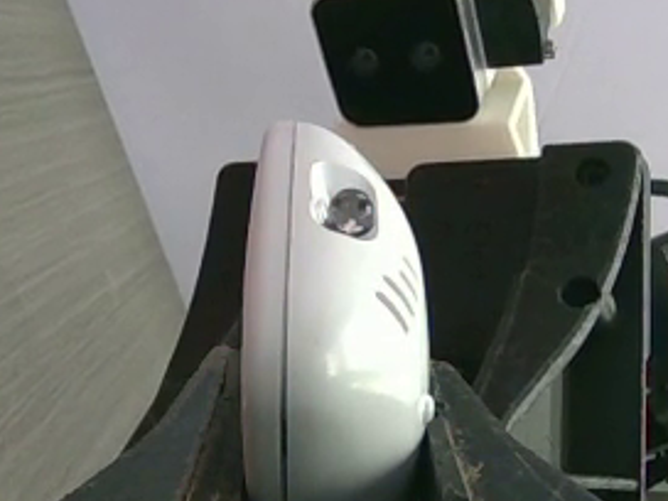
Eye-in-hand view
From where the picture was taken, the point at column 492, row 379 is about 7.1 inches away.
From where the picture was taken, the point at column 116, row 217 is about 27.0 inches away.
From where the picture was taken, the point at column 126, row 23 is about 30.0 inches away.
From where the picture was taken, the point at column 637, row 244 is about 8.5 inches away.
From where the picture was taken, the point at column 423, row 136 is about 10.4 inches away.
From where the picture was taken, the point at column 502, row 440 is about 4.1 inches away.
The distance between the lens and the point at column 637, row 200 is 8.5 inches.
